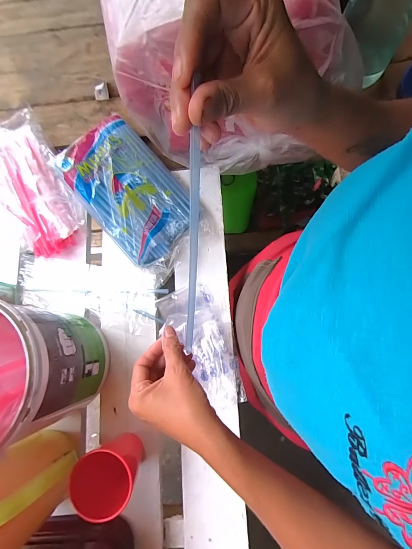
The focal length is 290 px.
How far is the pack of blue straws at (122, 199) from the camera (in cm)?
52.7
